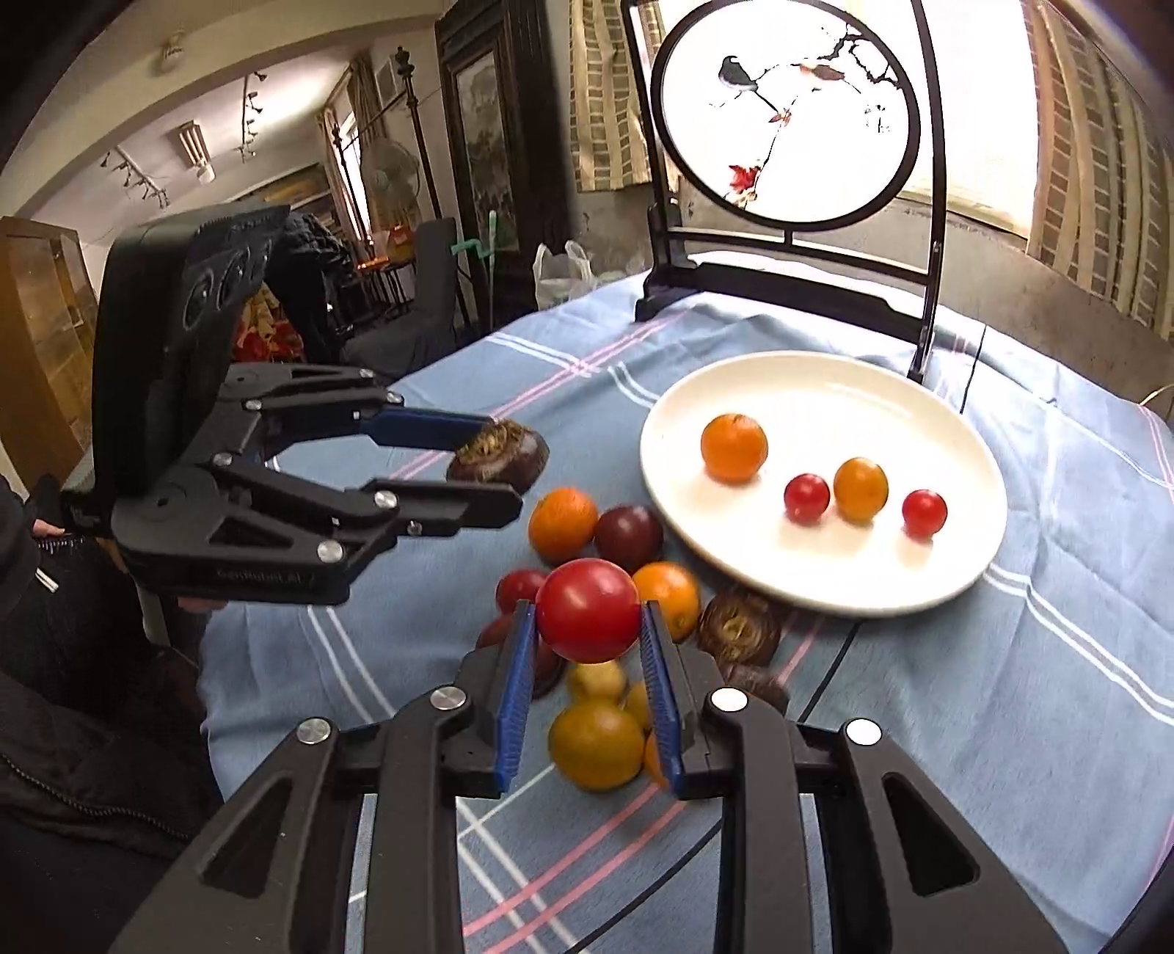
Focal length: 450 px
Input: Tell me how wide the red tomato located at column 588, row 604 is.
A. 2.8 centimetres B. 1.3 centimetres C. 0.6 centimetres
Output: A.
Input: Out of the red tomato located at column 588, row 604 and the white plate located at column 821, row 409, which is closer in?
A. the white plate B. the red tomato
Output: B.
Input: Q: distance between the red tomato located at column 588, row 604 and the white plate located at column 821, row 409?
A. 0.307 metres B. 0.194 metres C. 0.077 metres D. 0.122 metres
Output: A.
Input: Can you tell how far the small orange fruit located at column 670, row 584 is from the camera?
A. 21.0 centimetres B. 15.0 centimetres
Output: A.
